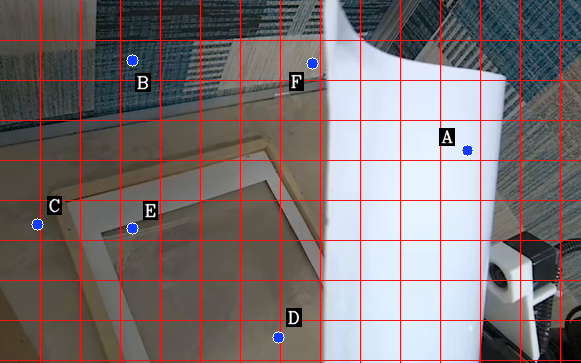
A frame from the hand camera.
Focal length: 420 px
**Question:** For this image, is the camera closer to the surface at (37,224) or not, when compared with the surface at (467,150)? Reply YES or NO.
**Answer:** NO.

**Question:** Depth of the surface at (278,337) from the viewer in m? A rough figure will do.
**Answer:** 0.57m.

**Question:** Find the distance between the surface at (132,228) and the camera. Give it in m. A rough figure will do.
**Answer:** 0.57m.

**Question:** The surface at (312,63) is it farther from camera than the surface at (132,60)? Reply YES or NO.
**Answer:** YES.

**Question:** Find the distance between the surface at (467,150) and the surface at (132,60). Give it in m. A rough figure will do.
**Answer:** 0.58m.

